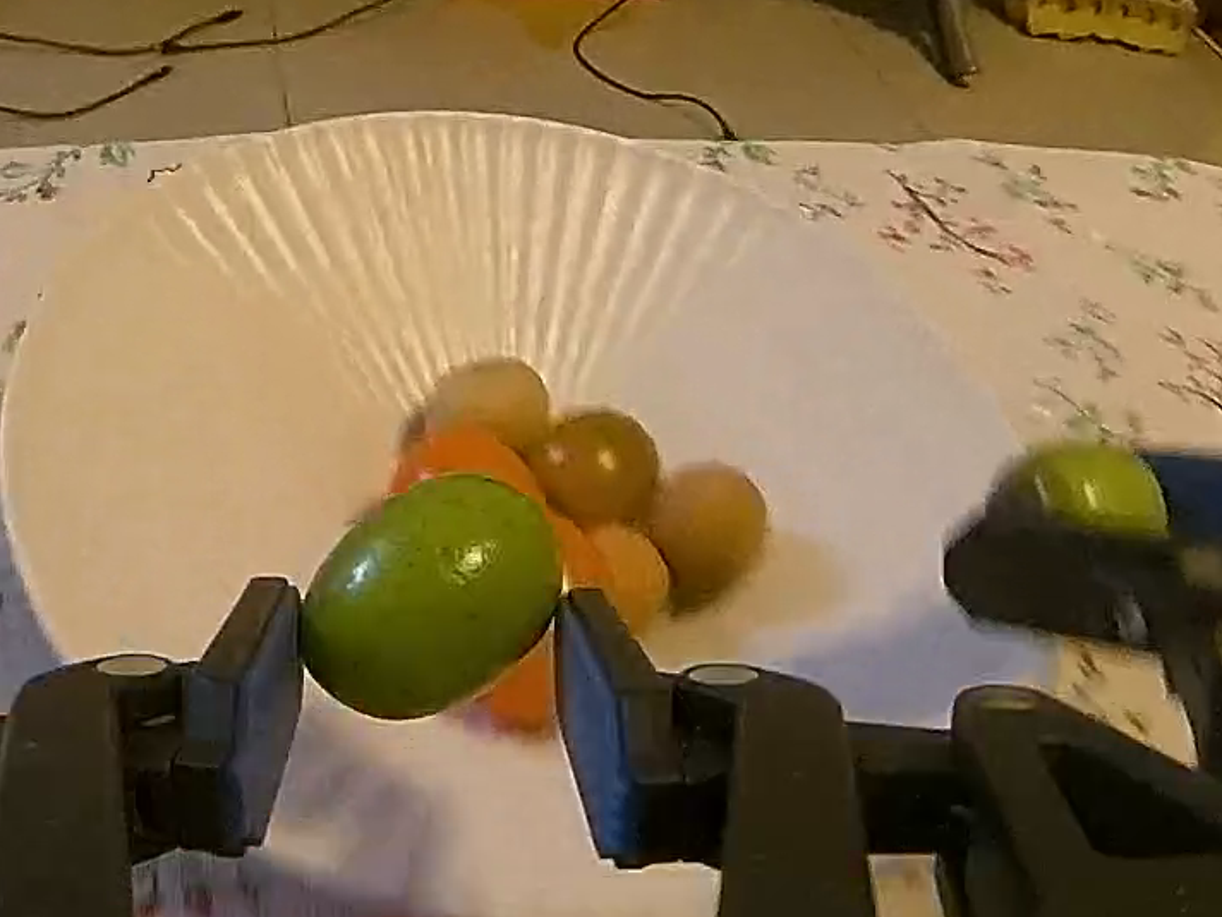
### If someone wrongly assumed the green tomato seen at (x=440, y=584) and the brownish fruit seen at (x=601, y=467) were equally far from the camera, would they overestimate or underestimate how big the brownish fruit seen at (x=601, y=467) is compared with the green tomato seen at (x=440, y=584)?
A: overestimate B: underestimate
B: underestimate

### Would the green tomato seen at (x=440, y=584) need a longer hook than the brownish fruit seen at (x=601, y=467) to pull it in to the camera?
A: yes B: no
B: no

